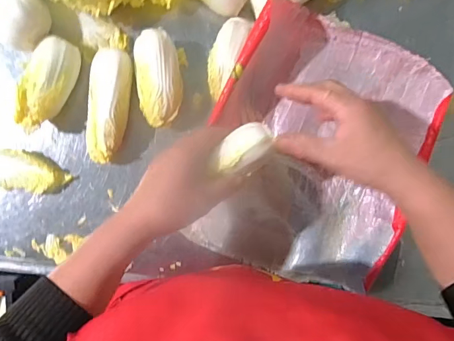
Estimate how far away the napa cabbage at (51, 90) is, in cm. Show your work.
Edges: (68, 41), (24, 130)
True size ≈ 11.9 cm
Apparent size = √((68 − 24)² + (130 − 41)²) = 99 px
Focal length ≈ 400 px
Distance = focal length × true size ÷ apparent size = 400 × 11.9 ÷ 99 = 48.1 cm
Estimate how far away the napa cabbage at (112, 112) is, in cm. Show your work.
Edges: (112, 48), (105, 164)
True size ≈ 13.9 cm
Apparent size = √((112 − 105)² + (164 − 48)²) = 116 px
Distance = focal length × true size ÷ apparent size = 400 × 13.9 ÷ 116 = 47.9 cm
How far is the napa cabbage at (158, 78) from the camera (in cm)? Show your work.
Edges: (151, 28), (165, 126)
True size ≈ 11.6 cm
Apparent size = √((165 − 151)² + (126 − 28)²) = 99 px
Distance = focal length × true size ÷ apparent size = 400 × 11.6 ÷ 99 = 46.9 cm
